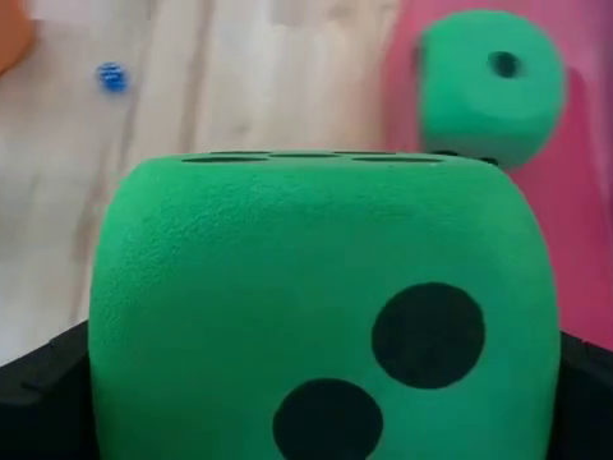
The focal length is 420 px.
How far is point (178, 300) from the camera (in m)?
0.063
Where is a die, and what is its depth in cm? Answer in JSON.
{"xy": [321, 307], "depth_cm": 6.3}
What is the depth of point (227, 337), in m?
0.063
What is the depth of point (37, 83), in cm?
28.7
